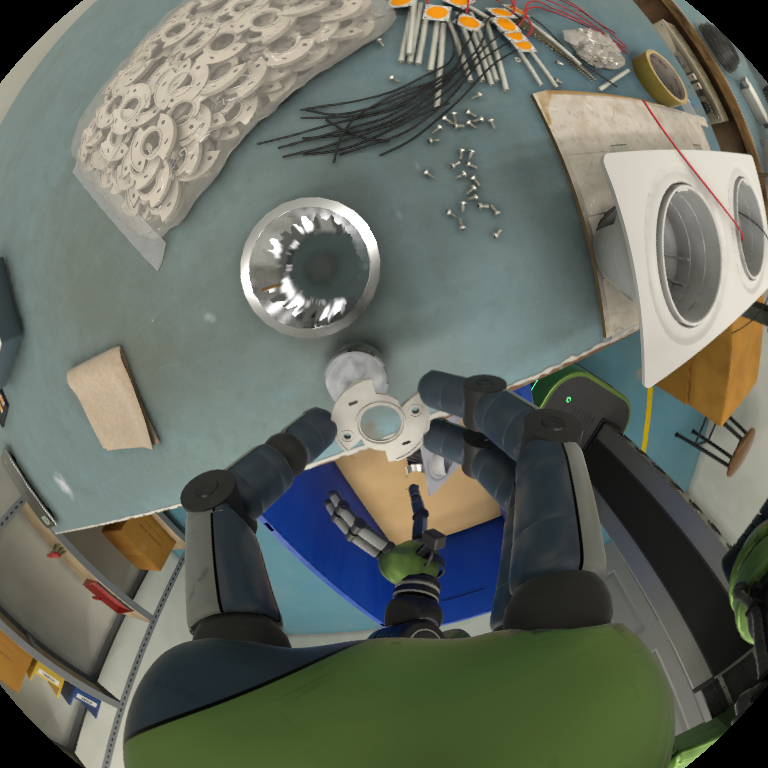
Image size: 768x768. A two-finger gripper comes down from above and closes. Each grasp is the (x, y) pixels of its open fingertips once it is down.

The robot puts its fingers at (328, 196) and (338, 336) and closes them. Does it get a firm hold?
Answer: Yes

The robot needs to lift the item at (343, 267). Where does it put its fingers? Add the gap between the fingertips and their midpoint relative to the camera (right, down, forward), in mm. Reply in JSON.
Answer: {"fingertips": [[317, 194], [321, 340]], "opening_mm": 90, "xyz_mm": [-39, -69, 162]}

